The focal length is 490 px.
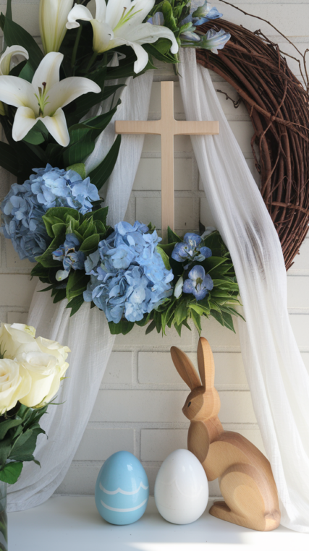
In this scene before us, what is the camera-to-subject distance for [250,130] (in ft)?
3.70

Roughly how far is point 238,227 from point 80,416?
529 mm

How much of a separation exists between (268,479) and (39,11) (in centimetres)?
108

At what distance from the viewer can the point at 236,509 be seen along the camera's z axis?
102cm

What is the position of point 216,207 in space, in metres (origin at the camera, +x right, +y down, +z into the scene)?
(0.13, -0.15, 1.04)

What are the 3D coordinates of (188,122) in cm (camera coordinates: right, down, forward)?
(7, -33, 104)

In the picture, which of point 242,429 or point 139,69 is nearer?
point 139,69

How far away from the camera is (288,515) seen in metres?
1.02

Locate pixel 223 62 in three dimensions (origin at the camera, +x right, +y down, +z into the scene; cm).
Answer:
(15, -48, 107)

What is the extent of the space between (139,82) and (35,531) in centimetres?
96

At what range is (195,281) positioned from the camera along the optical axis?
99 cm

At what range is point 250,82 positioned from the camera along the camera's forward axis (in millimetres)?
1065

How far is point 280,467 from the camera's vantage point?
1012 mm

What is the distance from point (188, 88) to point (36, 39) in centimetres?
37

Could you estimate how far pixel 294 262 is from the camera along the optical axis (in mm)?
1160

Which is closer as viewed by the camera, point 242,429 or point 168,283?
point 168,283

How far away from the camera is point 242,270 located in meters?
1.01

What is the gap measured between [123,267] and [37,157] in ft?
1.05

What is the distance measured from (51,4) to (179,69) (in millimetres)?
305

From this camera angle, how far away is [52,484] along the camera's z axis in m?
1.12

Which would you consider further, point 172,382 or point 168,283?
point 172,382
